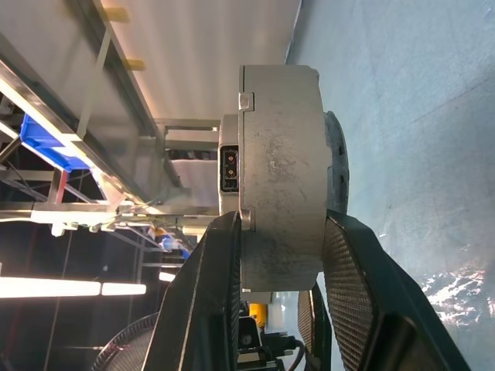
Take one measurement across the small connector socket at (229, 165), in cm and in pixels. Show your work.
Actual size ~ 1.7 cm
Opposite edges: (229, 145), (229, 192)
Apparent size = 192 - 145 = 47 px
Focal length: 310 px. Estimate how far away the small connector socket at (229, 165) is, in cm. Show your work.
Distance from the camera = focal length * actual size / apparent size = 310 * 1.7 / 47 = 11.2 cm
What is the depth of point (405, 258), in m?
0.226
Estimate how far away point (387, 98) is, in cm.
27.6
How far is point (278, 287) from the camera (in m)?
0.105
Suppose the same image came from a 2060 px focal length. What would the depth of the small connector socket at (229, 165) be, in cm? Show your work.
Distance from the camera = focal length * actual size / apparent size = 2060 * 1.7 / 47 = 74.5 cm
